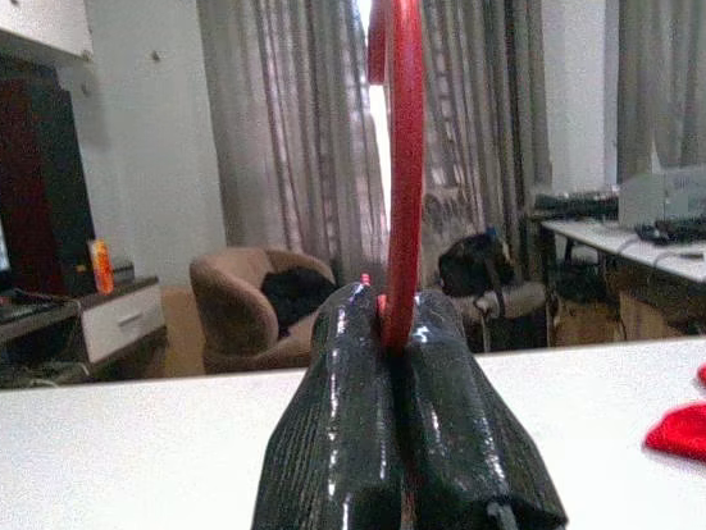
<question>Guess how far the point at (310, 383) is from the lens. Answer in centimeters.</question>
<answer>around 7.1 cm</answer>
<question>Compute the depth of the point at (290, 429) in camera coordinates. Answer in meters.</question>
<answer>around 0.065 m</answer>
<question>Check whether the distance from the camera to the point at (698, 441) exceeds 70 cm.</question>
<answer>nope</answer>
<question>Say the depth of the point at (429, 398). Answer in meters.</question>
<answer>around 0.068 m</answer>
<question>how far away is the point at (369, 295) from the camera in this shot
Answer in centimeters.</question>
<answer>around 9.4 cm</answer>
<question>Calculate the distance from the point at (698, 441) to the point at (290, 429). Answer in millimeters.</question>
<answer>around 418 mm</answer>
